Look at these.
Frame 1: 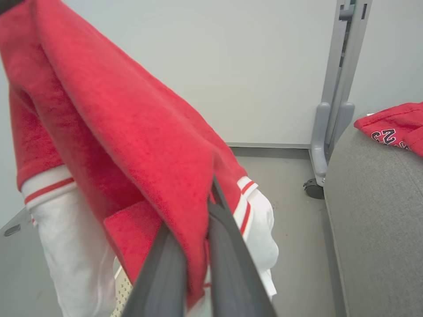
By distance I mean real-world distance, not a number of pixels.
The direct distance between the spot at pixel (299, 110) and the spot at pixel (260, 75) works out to 7 inches.
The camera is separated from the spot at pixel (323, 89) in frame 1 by 27 inches.
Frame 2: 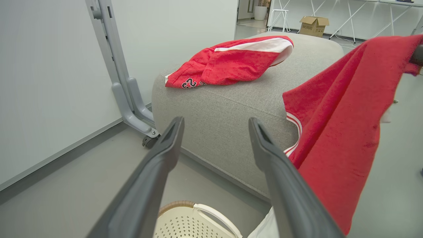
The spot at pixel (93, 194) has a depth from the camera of 20 inches.
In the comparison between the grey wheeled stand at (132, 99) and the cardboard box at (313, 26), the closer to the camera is the grey wheeled stand.
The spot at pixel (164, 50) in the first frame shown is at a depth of 28 inches.
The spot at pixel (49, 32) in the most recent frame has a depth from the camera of 17 inches.
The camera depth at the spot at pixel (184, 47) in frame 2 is 35 inches.
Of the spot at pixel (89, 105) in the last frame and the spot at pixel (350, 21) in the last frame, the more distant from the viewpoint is the spot at pixel (350, 21) in the last frame.
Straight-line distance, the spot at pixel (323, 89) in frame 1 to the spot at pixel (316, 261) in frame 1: 19 inches.
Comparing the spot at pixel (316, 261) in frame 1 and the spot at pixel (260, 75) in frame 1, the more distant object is the spot at pixel (260, 75) in frame 1.
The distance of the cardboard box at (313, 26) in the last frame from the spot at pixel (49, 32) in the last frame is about 124 inches.
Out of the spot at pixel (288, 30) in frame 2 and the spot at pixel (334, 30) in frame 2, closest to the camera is the spot at pixel (334, 30) in frame 2.
